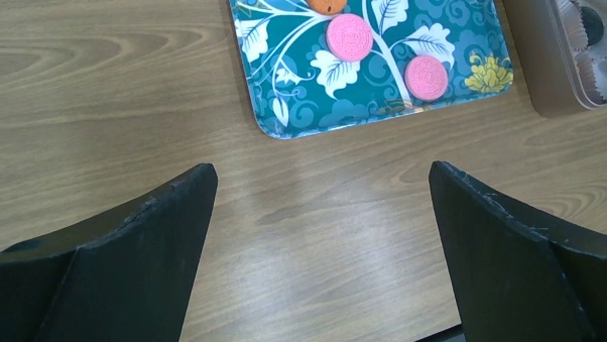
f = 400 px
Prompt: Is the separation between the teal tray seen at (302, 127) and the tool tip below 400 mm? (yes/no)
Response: Yes

